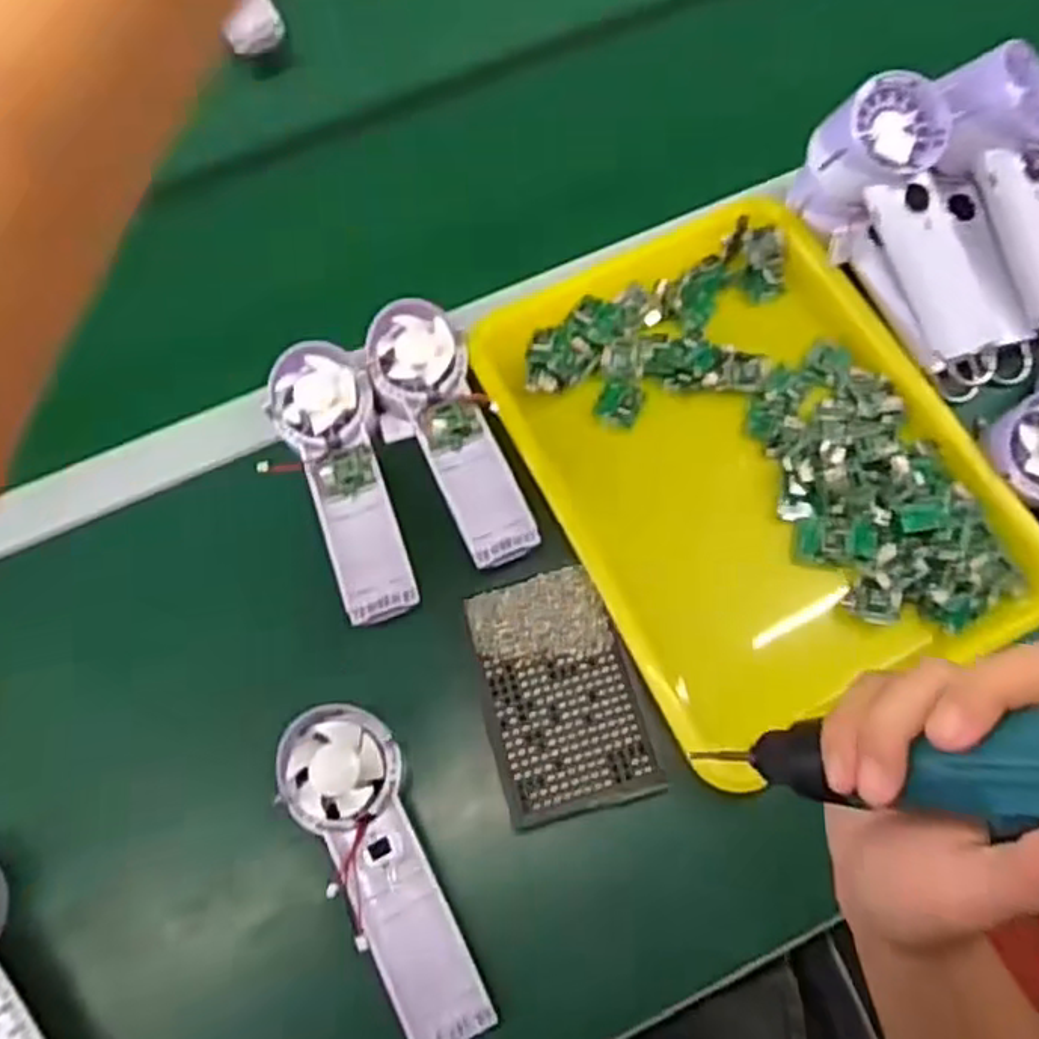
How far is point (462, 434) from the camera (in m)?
0.552
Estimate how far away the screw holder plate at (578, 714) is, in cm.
52.3
